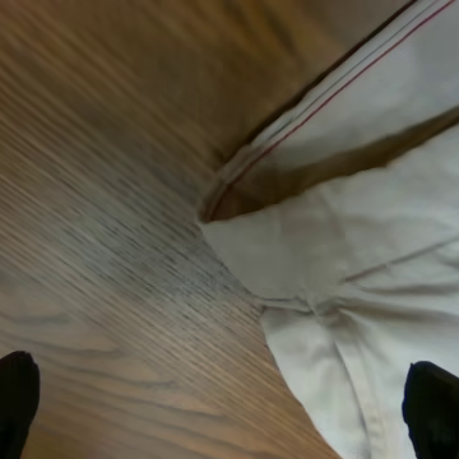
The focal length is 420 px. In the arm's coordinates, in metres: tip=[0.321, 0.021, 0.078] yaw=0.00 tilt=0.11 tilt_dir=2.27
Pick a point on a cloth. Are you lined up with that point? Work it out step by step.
Cloth: pixel (436, 253)
Where the gripper would land: (237, 248)
Error right in the image ≈ 0.079 m
Error up in the image ≈ -0.001 m
Image right, in the arm's axes = (cos(yaw), sin(yaw)) = (cos(0.00), sin(0.00)) = (1.000, 0.000)
Image up, in the arm's axes = (-sin(yaw), cos(yaw)) = (0.000, 1.000)
Move = error right * image right + error up * image up = 0.079 * (1.000, 0.000) + (-0.001) * (0.000, 1.000) = (0.079, -0.001) m
Goal = tip + move = (0.321, 0.021) + (0.079, -0.001) = (0.400, 0.020) m
Length of the move = sqrt(0.079^2 + (-0.001)^2) = 0.079 m
Lined up (within 0.02 m)? 0.079 >= 0.02, so no
